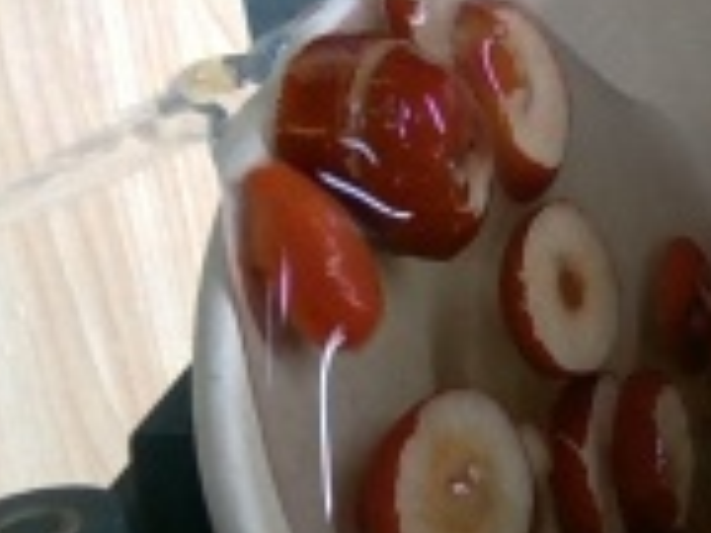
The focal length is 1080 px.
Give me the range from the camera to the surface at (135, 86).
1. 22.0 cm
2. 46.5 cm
2.
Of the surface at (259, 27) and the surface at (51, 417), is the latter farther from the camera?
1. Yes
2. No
2.
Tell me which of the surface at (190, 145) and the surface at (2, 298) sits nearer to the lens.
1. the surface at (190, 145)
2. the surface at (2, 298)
2.
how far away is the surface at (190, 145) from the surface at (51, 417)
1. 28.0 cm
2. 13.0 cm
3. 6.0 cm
2.
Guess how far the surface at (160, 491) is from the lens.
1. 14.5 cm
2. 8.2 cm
2.
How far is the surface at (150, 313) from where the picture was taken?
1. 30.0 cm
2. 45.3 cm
2.
